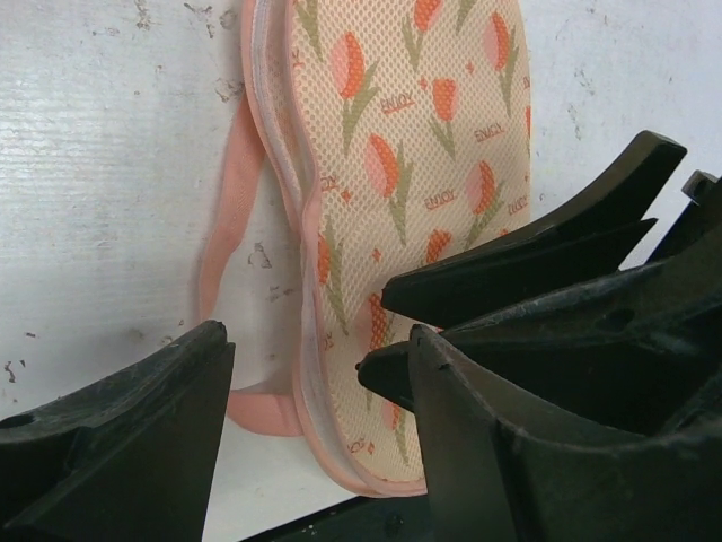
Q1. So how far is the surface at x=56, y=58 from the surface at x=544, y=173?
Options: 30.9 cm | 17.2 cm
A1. 30.9 cm

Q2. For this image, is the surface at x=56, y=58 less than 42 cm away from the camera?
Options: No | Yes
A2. Yes

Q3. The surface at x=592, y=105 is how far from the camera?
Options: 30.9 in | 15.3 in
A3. 15.3 in

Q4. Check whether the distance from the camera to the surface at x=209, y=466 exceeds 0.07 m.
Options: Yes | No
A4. Yes

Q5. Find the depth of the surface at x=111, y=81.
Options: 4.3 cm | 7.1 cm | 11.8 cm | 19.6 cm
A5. 19.6 cm

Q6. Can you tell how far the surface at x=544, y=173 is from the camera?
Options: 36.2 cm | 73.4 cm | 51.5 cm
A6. 36.2 cm

